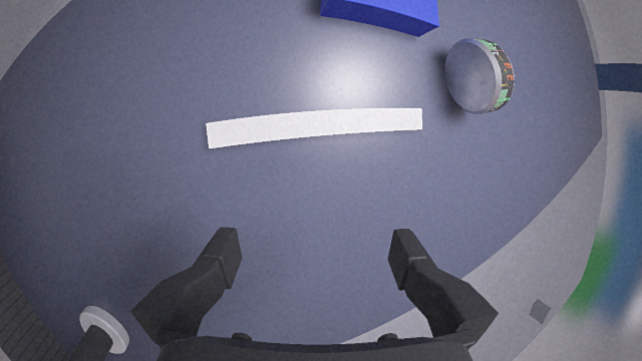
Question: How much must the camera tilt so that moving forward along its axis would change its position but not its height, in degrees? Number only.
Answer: 73

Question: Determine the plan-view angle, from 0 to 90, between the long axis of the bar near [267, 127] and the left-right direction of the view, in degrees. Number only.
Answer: 5

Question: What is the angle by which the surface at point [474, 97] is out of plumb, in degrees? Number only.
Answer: 0

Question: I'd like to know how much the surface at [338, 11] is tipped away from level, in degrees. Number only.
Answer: 90

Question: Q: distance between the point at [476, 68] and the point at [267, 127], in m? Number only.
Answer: 0.22

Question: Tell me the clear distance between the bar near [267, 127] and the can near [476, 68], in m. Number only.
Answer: 0.05

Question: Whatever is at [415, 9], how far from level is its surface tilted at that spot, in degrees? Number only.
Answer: 0

